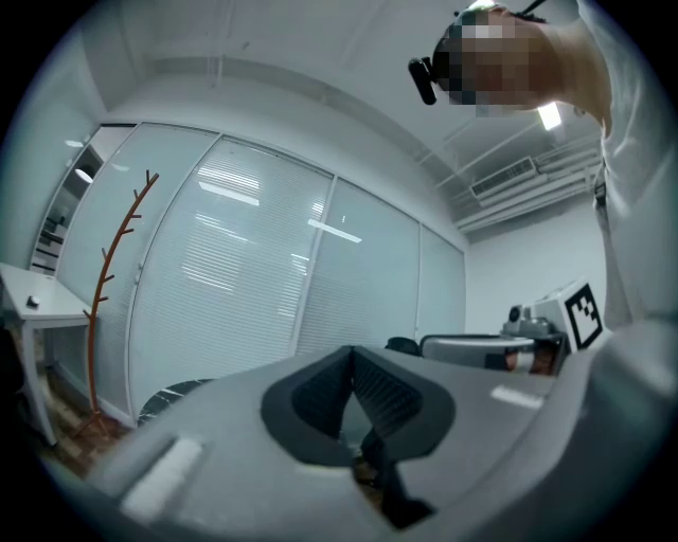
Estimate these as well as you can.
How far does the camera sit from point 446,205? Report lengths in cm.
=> 236.6 cm
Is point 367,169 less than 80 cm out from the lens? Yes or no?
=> no
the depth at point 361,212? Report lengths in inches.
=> 61.4 in
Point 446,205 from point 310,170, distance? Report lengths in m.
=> 2.324 m
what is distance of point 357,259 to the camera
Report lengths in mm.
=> 1435 mm
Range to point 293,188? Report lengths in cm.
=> 130.7 cm
